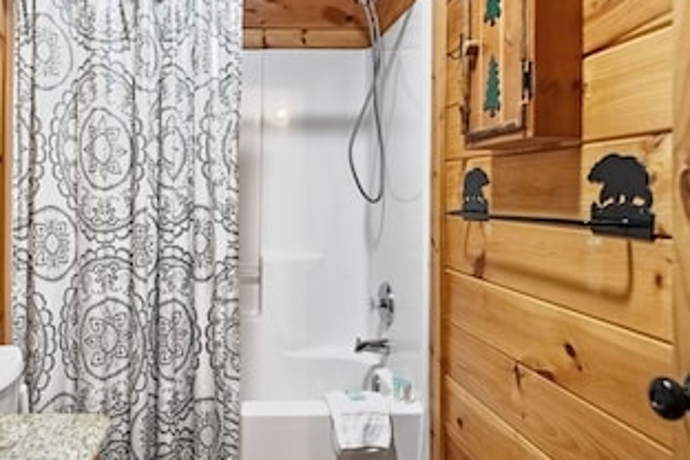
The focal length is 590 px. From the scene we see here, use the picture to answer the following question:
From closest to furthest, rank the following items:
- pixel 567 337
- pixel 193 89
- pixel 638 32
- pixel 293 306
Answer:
pixel 638 32 < pixel 567 337 < pixel 193 89 < pixel 293 306

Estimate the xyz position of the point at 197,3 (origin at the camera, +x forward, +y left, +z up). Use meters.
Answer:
(1.95, 0.51, 0.78)

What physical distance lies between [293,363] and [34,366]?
1.25 metres

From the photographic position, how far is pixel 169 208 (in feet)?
6.33

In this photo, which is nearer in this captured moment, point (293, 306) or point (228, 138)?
point (228, 138)

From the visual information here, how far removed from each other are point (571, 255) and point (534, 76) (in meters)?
0.39

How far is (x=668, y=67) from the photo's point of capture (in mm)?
1110

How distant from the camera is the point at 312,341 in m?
2.86

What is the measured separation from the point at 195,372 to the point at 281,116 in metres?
1.36

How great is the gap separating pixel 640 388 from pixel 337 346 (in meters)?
1.81

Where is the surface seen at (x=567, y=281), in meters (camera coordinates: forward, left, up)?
(1.41, -0.46, -0.11)

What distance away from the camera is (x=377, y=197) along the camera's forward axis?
2774 millimetres

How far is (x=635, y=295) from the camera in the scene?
47.2 inches

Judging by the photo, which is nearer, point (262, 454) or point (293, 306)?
point (262, 454)

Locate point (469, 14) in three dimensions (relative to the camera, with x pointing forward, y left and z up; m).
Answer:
(1.69, -0.32, 0.59)

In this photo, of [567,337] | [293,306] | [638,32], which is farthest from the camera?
[293,306]

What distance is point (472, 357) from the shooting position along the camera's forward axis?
6.31 feet

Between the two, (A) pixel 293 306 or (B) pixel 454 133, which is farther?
(A) pixel 293 306

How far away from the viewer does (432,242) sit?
2.19 metres

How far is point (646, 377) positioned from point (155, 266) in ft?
4.58

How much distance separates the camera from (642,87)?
1.18 meters

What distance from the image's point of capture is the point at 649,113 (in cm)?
116

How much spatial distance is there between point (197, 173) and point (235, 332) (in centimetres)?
56
